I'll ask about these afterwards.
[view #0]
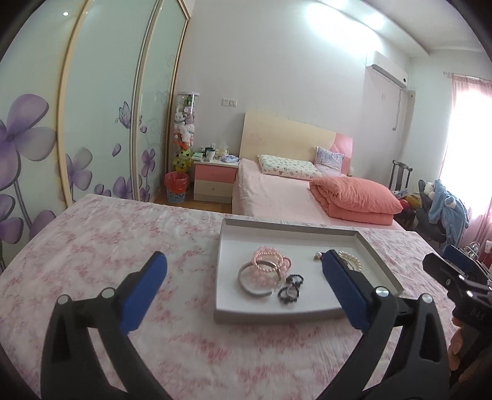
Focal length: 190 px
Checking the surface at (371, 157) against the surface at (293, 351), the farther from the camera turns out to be the surface at (371, 157).
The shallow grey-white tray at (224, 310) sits 0.2 metres from the camera.
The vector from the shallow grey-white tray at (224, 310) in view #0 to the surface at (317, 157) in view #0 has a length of 2.3 metres.
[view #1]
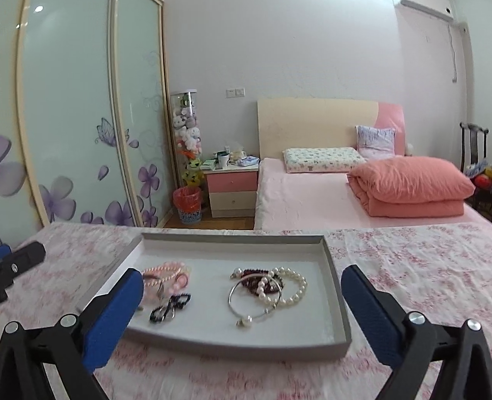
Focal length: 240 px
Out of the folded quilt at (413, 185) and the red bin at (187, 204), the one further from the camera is the red bin.
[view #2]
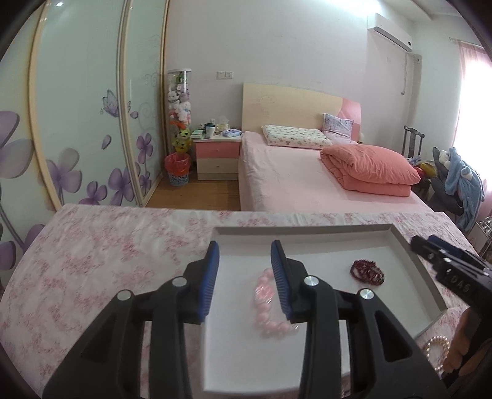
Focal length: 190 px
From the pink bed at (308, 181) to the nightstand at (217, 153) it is 1.0 metres.
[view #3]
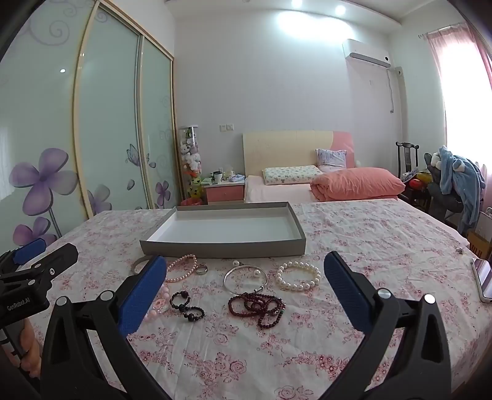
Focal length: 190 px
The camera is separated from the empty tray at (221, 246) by 0.3 metres.
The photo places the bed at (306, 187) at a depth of 1.8 metres.
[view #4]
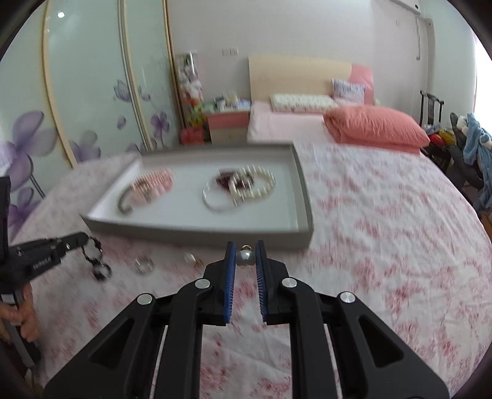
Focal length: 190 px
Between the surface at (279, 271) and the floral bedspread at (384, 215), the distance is 0.2 metres.
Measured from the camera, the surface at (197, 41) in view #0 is 1.6 metres away.
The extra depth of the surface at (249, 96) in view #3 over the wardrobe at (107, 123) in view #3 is 1.1 metres.
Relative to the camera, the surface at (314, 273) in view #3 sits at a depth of 0.3 metres.
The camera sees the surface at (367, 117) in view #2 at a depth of 2.0 metres.
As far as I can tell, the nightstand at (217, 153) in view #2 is 1.8 metres from the camera.
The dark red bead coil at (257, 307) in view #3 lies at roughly 0.2 metres from the camera.
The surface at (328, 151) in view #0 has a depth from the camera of 2.1 metres.
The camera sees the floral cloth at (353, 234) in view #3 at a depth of 0.4 metres.
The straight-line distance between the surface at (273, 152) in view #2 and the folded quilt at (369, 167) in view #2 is 0.8 metres.
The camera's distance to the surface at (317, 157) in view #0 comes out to 2.1 metres.
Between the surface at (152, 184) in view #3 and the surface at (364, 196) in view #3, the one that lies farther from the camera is the surface at (152, 184) in view #3.
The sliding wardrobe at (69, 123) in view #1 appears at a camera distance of 1.0 metres.
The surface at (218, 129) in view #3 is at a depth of 2.3 metres.
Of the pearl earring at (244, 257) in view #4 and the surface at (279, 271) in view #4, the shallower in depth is the surface at (279, 271) in view #4.
